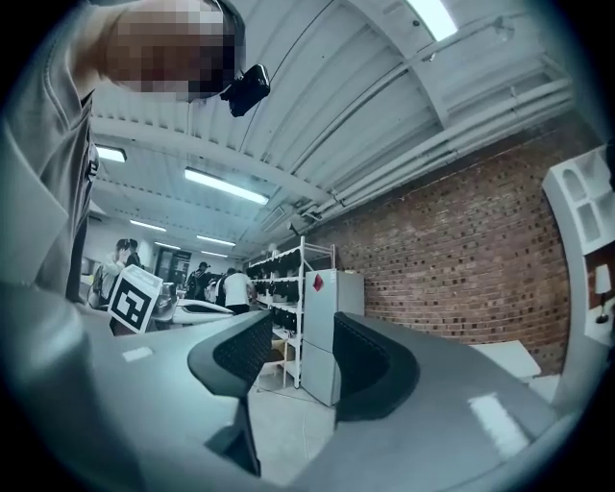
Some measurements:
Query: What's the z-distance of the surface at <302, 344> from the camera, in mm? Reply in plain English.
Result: The surface at <302, 344> appears at a camera distance of 1564 mm.
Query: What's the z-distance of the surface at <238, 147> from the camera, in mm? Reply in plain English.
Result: The surface at <238, 147> appears at a camera distance of 1532 mm.
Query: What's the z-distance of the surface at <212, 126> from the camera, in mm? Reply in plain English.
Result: The surface at <212, 126> appears at a camera distance of 1193 mm.
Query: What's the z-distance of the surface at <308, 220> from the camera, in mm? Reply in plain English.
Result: The surface at <308, 220> appears at a camera distance of 2704 mm.
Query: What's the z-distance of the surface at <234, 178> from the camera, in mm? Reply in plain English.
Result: The surface at <234, 178> appears at a camera distance of 2093 mm.
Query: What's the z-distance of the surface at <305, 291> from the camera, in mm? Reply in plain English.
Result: The surface at <305, 291> appears at a camera distance of 1763 mm.
